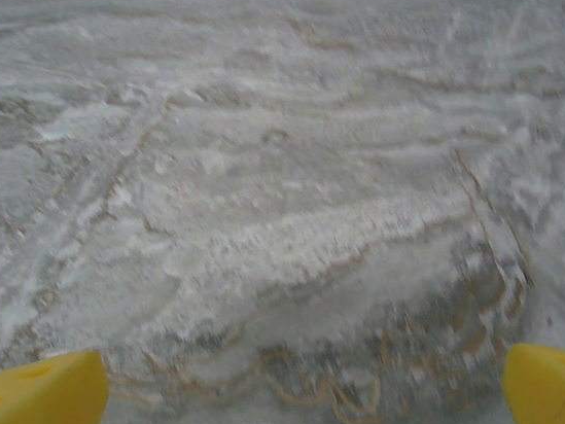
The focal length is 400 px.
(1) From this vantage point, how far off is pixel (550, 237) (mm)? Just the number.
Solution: 173
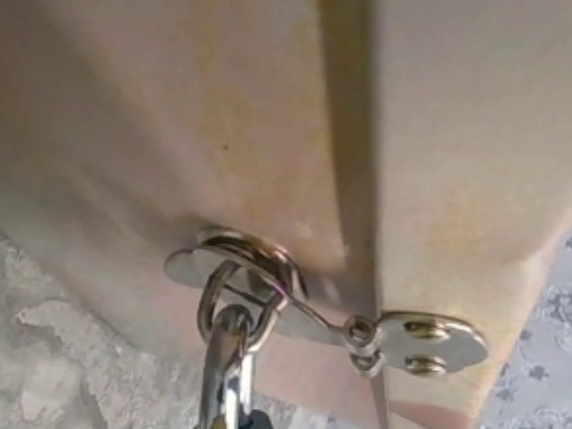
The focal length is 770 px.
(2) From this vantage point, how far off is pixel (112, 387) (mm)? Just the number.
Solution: 194
